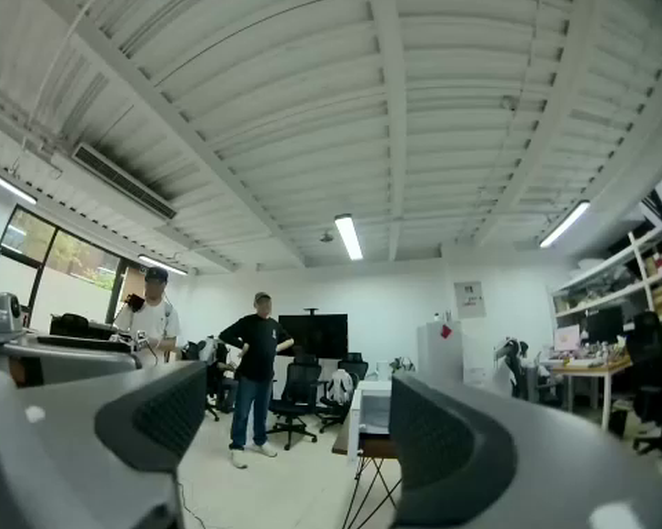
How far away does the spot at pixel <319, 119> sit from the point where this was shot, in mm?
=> Around 1624 millimetres
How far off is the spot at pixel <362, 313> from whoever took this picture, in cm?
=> Around 379.2 centimetres
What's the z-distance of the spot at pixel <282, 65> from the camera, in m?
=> Around 1.157 metres
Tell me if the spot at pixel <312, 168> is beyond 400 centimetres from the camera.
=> No
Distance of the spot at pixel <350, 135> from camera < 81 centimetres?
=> No
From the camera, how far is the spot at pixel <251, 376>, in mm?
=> Around 1829 millimetres
